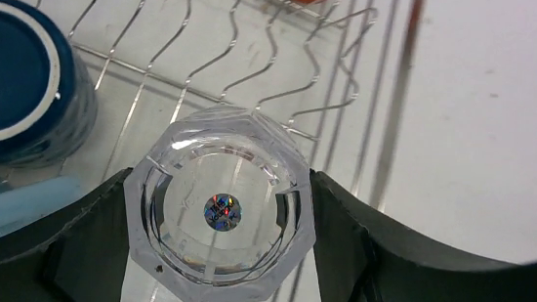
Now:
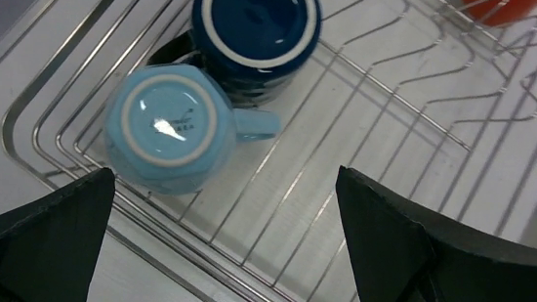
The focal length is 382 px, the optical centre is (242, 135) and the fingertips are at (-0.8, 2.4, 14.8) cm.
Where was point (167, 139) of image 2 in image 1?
out of view
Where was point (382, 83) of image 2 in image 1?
[205, 94]
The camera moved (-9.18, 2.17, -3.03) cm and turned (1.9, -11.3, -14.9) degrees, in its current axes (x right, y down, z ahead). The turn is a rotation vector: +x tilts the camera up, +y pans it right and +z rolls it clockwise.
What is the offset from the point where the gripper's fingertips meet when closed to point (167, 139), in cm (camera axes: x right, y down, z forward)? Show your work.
Match in image 1: out of view, so can't triangulate
Depth by eye ~ 18.9 cm
Right of the camera = (x - centre x) * depth / focal length = (167 - 242) * 18.9 / 382 = -3.7 cm
Down from the camera = (y - centre y) * depth / focal length = (139 - 135) * 18.9 / 382 = 0.2 cm
From the fingertips = (right, down, depth) - fingertips = (-3.7, 0.2, 18.9) - (-0.8, 2.4, 14.8) = (-2.9, -2.2, 4.1) cm
Between the fingers? no
